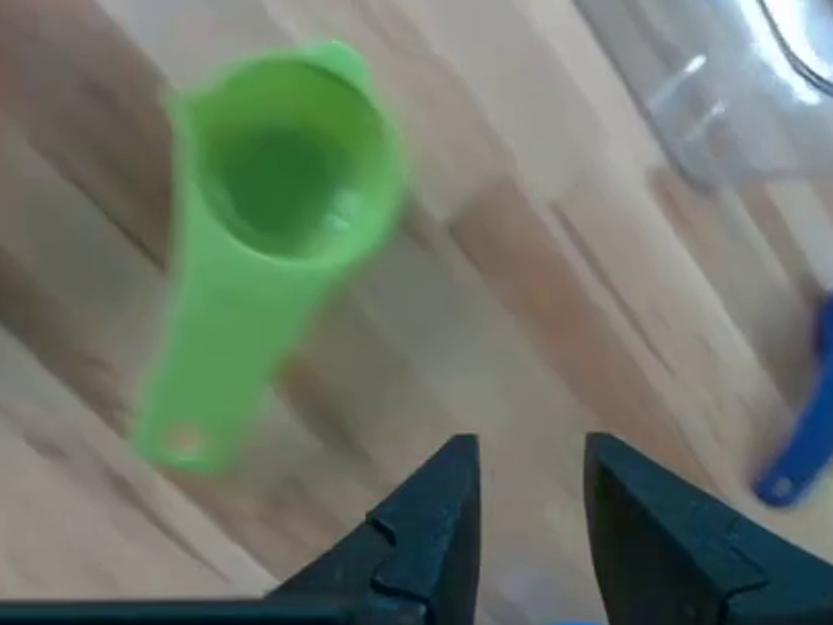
Would moving the gripper 10 cm in its pointing direction leave it still before the green cup at (284, 166)? (yes/no) Answer: Yes.
How far is the green cup at (284, 166) from the tool's pointing line, up or down, in the wrist camera image? [centimetres] Answer: Up: 3.4 cm.
Which way should I jog the tool to line it up with the green cup at (284, 166), left or right? Answer: Left.
